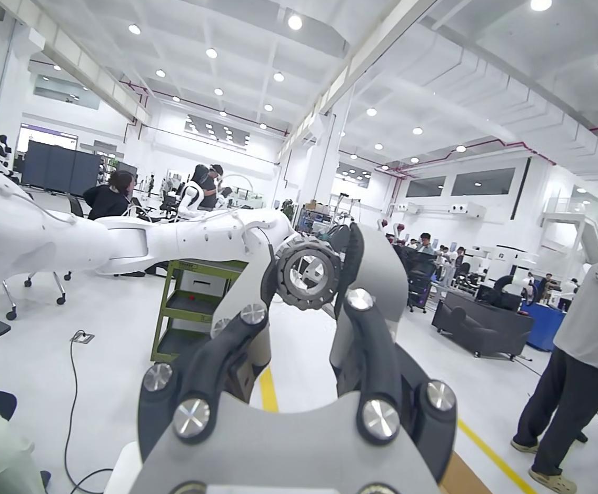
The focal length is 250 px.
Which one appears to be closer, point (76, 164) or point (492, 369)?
point (492, 369)

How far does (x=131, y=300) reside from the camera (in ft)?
7.752

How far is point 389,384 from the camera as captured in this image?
64 millimetres

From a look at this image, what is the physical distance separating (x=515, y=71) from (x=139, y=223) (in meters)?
4.861

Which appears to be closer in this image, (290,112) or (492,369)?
(492,369)

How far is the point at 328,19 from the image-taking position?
3183 millimetres

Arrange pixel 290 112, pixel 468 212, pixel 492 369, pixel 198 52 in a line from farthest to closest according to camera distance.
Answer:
pixel 290 112, pixel 468 212, pixel 198 52, pixel 492 369

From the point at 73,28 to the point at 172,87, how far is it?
7.266 ft

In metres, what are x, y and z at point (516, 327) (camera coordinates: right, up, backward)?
(2.662, -0.993, -2.934)

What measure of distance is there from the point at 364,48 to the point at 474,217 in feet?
14.513

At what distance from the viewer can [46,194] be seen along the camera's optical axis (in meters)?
4.611

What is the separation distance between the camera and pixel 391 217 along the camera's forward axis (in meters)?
6.576

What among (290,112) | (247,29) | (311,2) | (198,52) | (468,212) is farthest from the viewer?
(290,112)

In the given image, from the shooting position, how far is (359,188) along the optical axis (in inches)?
258.05

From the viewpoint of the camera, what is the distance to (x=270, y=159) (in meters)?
6.779

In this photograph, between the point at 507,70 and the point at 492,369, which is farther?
the point at 507,70

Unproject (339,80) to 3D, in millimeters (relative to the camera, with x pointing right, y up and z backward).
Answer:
(677, 2812, -4123)

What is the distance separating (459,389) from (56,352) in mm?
3124

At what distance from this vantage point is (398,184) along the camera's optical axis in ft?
22.082

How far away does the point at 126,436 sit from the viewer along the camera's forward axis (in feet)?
3.655

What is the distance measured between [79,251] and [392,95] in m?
5.252

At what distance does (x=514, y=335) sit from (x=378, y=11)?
4.320 m

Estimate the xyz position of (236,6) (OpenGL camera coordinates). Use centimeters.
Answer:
(-88.1, 337.7, -329.6)
